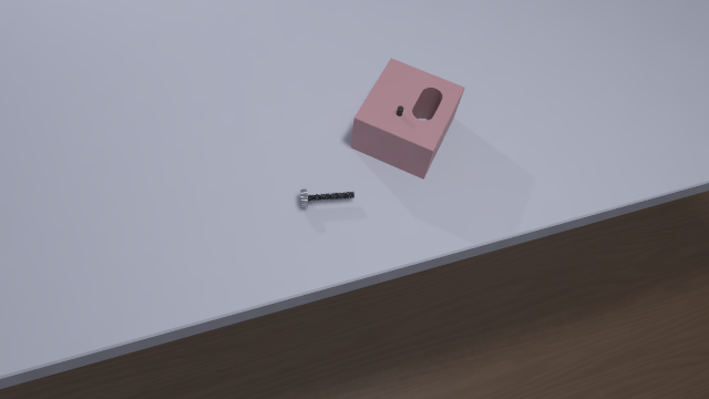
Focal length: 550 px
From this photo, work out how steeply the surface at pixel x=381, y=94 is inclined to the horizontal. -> approx. 0°
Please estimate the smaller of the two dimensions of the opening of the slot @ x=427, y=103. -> approx. 2.4 cm
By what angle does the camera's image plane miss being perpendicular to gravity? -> approx. 31°
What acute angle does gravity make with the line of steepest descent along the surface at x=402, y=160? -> approx. 0°
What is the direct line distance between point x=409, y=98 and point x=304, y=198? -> approx. 15.9 cm
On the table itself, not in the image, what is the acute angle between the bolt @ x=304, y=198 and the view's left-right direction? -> approx. 7°
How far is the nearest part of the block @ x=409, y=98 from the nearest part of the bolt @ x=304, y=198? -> approx. 5.6 cm
